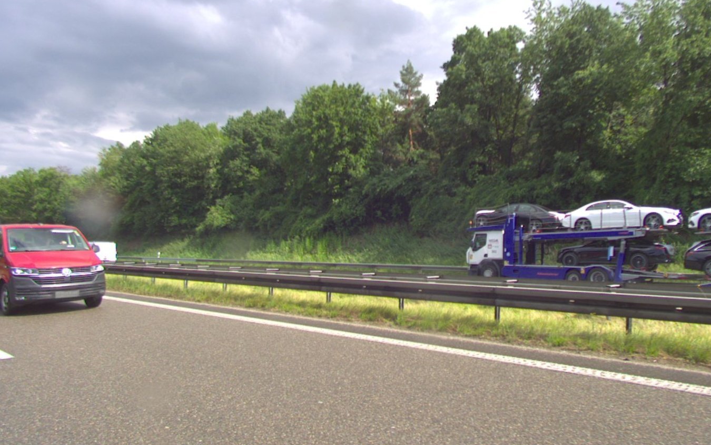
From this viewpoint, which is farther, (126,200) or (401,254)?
(126,200)

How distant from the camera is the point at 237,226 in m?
60.5

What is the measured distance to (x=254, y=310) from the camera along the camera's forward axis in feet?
37.1

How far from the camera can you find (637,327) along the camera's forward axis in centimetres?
737

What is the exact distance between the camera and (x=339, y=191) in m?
52.1

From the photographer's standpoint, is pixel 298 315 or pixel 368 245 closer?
pixel 298 315

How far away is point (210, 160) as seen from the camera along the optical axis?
67151 mm

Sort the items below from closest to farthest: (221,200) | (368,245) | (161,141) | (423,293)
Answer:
(423,293) → (368,245) → (221,200) → (161,141)

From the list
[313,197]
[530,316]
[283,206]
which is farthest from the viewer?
[313,197]

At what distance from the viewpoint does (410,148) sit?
55963 mm

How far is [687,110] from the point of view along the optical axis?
28.2m

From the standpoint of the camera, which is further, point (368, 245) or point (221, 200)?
point (221, 200)

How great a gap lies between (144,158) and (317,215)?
114ft

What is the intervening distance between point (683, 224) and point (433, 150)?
41324mm

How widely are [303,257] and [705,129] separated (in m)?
32.7

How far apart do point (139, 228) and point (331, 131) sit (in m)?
38.3

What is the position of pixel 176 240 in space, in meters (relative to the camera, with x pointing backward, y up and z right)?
(-70.22, -2.34, -23.45)

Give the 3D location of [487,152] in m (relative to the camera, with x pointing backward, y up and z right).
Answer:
(-43.50, 5.66, 11.03)

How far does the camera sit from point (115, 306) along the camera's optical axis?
12.6 m

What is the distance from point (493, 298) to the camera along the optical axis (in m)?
7.92

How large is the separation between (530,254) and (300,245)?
97.2 feet

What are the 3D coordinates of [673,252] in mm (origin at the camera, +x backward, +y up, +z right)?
(-20504, -1164, 12789)

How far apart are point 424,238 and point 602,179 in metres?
14.2
